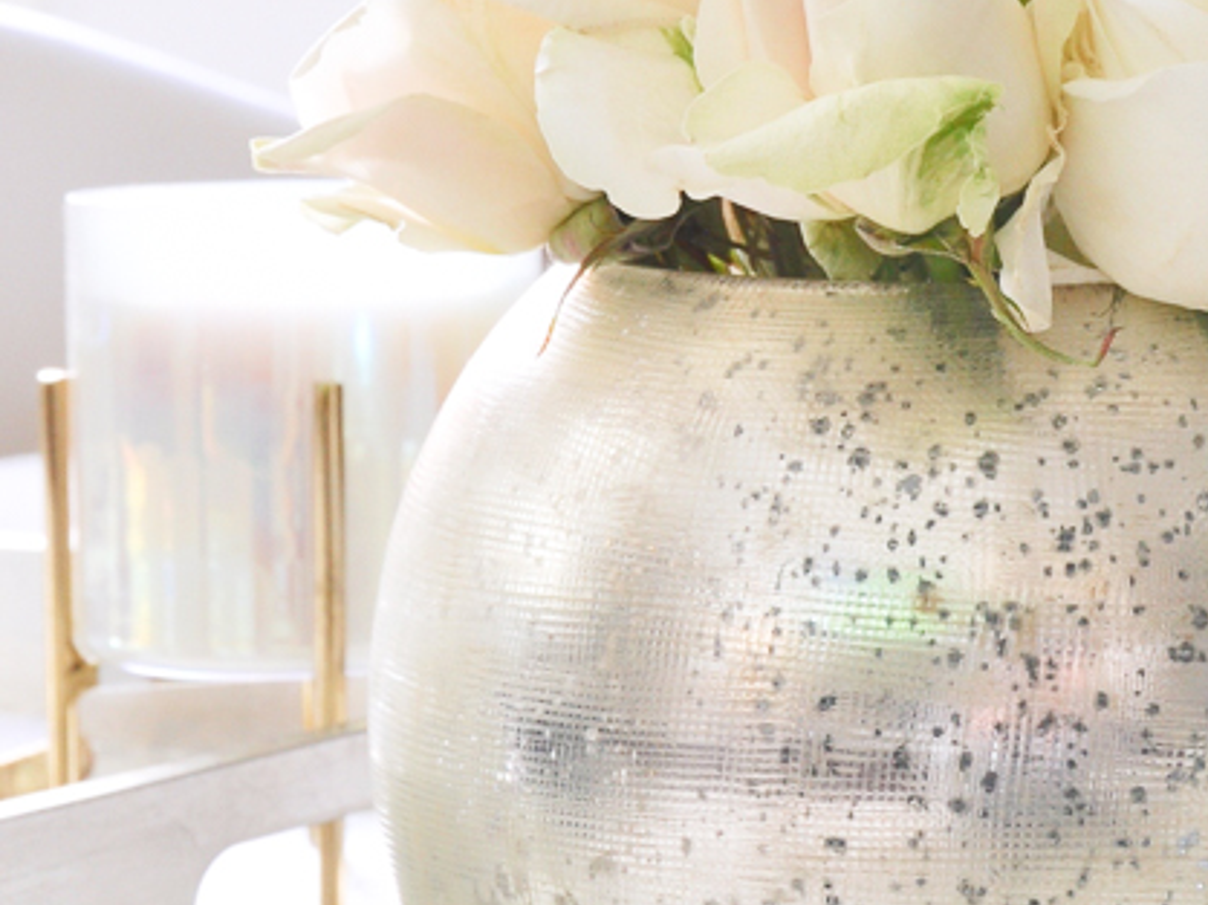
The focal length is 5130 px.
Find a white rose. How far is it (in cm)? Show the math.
Location: (810, 62)
Edges: (544, 96), (1033, 36)
Span in pixels = √((1033 − 544)² + (96 − 36)²) = 493 px
Physical span ≈ 6.5 cm
Distance from the camera = focal length × physical span / span in pixels = 5130 × 6.5 / 493 = 67.6 cm
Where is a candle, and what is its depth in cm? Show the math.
Location: (244, 412)
Edges: (163, 672), (316, 192)
Span in pixels = √((316 − 163)² + (672 − 192)²) = 504 px
Physical span ≈ 9.1 cm
Distance from the camera = focal length × physical span / span in pixels = 5130 × 9.1 / 504 = 92.6 cm
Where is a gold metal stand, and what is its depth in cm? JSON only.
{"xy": [328, 623], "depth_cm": 91.4}
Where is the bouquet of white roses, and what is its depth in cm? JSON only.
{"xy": [1085, 7], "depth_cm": 68.4}
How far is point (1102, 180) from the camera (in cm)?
67.8
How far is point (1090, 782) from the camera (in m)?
0.669
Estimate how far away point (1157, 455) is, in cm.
68.0
